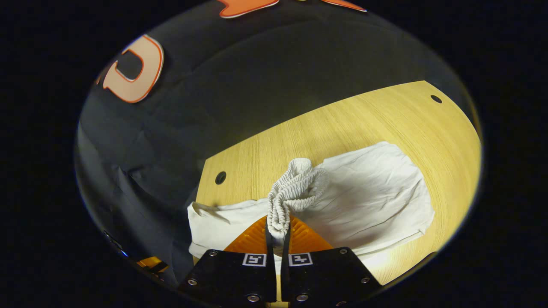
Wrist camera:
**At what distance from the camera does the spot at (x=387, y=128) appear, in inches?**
8.6 in

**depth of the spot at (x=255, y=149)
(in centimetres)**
38.4 cm

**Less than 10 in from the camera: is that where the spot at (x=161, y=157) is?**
No

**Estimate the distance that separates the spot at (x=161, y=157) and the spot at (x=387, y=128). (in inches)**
28.9 in

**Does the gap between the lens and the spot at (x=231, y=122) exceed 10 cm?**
Yes

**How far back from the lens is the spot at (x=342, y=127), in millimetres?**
281 mm

